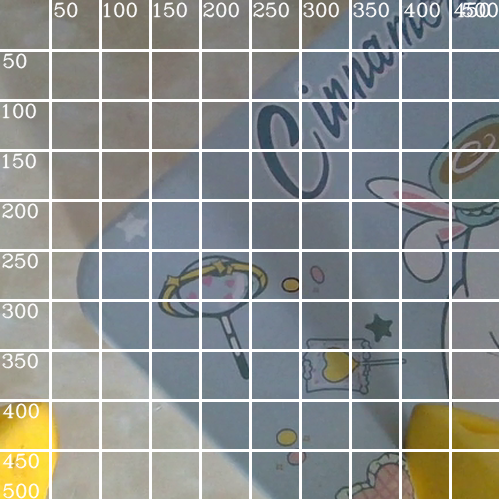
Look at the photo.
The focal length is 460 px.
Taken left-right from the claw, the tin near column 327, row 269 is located 0.02 metres to the right.
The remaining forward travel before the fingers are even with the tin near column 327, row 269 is 0.02 metres.
